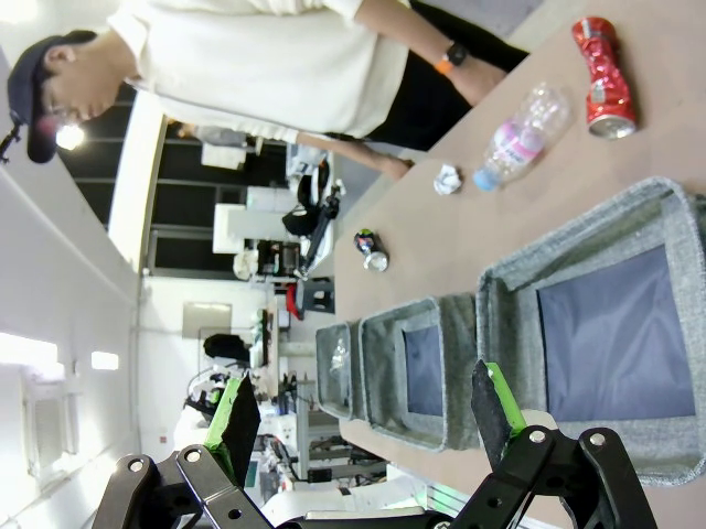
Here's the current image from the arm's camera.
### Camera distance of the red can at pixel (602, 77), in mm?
Depth: 304 mm.

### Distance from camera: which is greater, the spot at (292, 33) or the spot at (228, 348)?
Probably the spot at (228, 348).

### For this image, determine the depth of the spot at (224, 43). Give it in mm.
It's roughly 550 mm from the lens.

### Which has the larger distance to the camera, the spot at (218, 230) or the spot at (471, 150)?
The spot at (218, 230) is deeper.

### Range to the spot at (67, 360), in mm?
Somewhere near 2635 mm.

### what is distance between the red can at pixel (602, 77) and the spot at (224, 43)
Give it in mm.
About 539 mm, straight-line.

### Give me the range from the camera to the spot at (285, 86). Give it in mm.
The camera is 633 mm from the spot at (285, 86).

